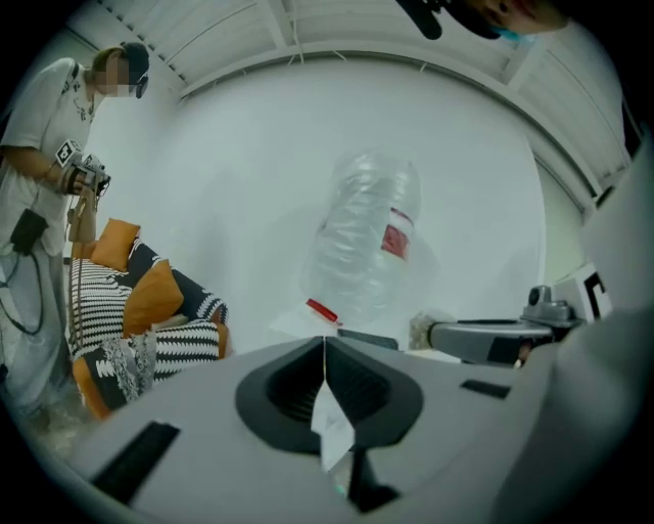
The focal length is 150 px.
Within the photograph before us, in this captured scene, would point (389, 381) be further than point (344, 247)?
No

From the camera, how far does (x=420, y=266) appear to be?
55.6 cm

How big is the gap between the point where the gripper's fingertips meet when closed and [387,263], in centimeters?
25.0

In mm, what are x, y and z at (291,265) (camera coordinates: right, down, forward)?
(-145, 18, 647)

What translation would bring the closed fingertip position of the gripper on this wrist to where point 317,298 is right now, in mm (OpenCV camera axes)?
(-29, 36, 258)

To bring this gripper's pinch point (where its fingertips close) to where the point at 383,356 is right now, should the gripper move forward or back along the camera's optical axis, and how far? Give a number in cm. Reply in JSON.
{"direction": "back", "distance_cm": 4.3}

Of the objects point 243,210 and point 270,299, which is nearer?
point 270,299

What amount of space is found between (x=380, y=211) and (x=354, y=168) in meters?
0.132

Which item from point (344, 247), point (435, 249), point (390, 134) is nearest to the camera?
point (344, 247)

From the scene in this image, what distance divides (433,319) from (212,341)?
0.778 meters

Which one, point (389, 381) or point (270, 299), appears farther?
point (270, 299)

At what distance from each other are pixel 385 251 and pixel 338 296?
0.140m

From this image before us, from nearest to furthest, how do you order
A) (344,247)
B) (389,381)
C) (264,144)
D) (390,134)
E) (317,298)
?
(389,381)
(344,247)
(317,298)
(390,134)
(264,144)

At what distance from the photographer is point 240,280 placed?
2.251 ft

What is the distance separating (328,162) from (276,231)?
417mm

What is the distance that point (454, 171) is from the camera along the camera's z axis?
1.826 ft

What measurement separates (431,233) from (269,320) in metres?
0.791

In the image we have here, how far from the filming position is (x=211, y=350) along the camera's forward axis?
514mm

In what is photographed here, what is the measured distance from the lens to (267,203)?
27.55 inches

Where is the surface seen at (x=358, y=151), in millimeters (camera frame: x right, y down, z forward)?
(83, -281, 343)

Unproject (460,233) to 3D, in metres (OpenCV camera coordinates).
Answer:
(0.580, -0.119, 0.536)

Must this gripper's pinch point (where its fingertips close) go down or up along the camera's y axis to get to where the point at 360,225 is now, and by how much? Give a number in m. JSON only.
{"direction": "up", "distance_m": 0.130}

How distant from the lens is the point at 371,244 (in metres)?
0.313

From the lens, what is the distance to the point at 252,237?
695mm

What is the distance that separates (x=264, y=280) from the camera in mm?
664

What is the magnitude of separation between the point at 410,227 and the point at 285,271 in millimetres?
503

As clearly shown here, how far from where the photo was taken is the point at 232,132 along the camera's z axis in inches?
32.52
